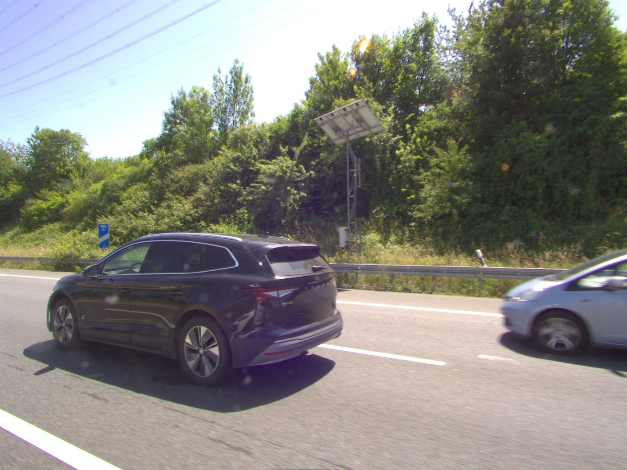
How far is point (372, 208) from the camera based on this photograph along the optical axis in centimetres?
1879

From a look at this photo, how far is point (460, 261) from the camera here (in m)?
12.6

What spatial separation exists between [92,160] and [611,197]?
46.0 m

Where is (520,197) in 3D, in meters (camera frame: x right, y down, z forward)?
(8.02, -1.38, 15.11)

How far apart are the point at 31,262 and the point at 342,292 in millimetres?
27740

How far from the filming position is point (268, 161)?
74.2 ft

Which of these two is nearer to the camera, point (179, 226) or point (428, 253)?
point (428, 253)

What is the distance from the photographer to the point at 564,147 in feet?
52.7

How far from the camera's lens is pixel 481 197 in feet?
45.8

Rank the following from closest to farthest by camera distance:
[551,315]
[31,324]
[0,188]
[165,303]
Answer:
[165,303] → [551,315] → [31,324] → [0,188]

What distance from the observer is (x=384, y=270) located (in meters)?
12.4

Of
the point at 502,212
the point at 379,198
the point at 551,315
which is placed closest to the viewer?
the point at 551,315

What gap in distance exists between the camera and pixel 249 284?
12.7ft

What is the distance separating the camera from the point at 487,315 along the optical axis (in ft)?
26.6

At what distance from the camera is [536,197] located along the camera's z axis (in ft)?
48.7

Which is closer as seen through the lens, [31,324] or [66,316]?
[66,316]

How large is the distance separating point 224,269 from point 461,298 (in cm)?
839

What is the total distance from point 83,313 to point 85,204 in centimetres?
3217

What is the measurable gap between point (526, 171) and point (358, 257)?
719cm

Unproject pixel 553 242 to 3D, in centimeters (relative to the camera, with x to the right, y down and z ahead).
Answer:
(851, 27, 1389)

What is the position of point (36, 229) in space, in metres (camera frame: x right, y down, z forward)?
(-26.52, -0.53, 36.22)

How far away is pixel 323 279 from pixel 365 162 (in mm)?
15809

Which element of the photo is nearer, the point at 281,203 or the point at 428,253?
the point at 428,253
